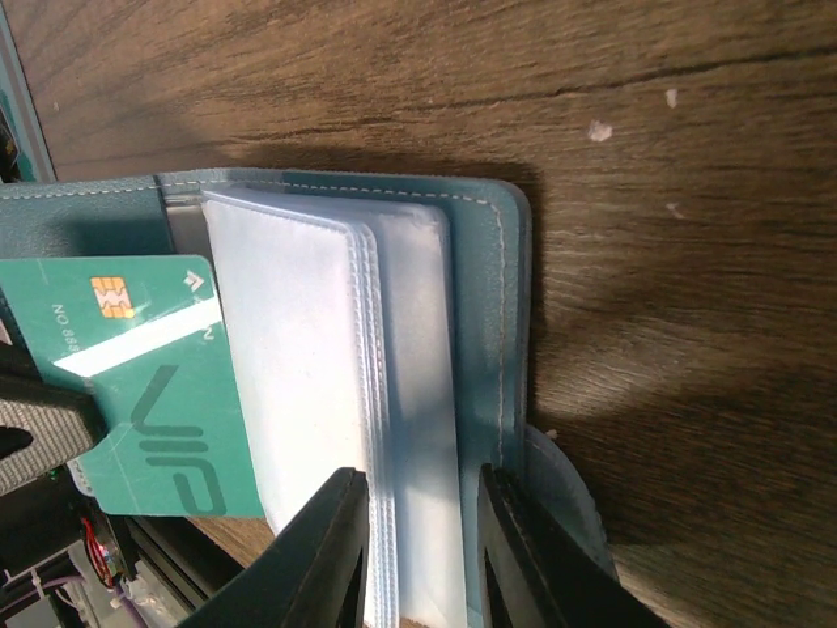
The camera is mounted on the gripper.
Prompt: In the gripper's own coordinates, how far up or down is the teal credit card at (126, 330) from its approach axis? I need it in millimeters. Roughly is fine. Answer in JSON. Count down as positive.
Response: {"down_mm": -14}

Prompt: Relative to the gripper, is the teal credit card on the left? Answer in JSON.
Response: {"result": true}

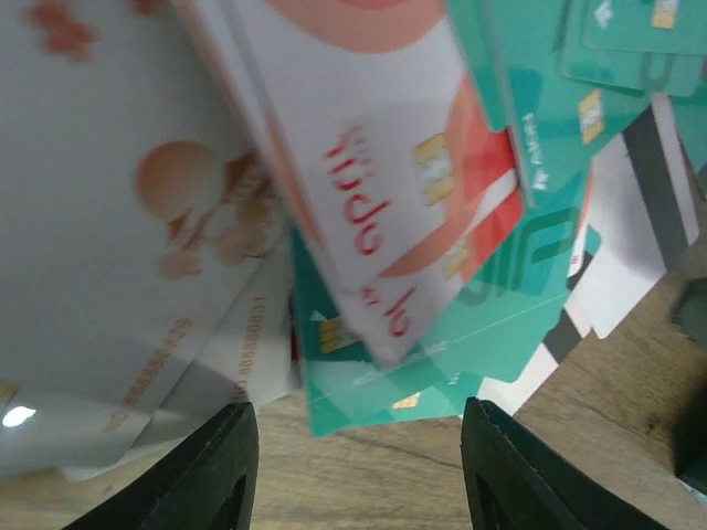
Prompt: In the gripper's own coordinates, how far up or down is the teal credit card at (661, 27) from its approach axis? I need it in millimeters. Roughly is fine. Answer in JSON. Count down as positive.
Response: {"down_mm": -81}

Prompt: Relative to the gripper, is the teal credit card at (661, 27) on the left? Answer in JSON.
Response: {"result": false}

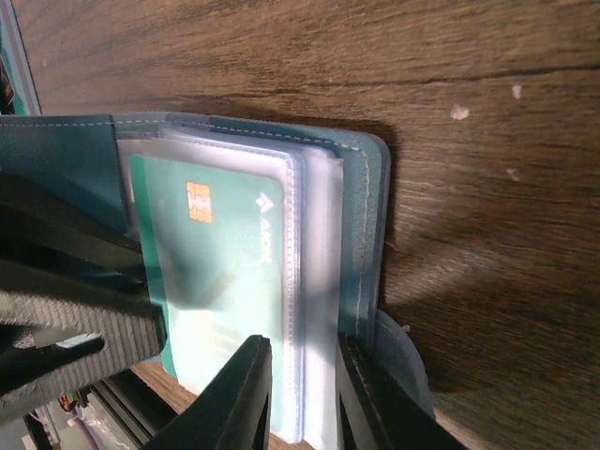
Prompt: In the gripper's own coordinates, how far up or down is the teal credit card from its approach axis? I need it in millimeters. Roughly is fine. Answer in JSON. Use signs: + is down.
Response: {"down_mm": -30}

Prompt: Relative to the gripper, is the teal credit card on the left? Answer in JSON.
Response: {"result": true}

